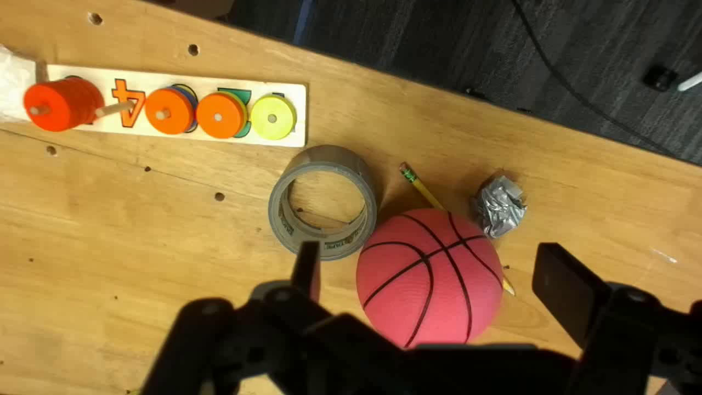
How far away does the peg board located at (192, 105) sit from the point where this was shot?
Options: 51 cm | 82 cm | 32 cm | 130 cm
Answer: 32 cm
In this photo, does the ball located at (430, 279) lie less than 40 cm from the point the shot was taken from?
Options: No | Yes
Answer: Yes
What's the distance to pixel (327, 19) from the camera position?
Options: 113 cm | 53 cm | 25 cm
Answer: 113 cm
how far is it the ball located at (430, 279) to the peg board located at (192, 105)
Options: 13 cm | 8 cm | 23 cm | 4 cm
Answer: 23 cm
Depth to pixel (521, 208), please.
Options: 12 cm | 35 cm | 7 cm | 21 cm
Answer: 35 cm
Tell me the distance from the camera to pixel (386, 364).
Options: 17 cm | 8 cm | 37 cm | 4 cm
Answer: 8 cm
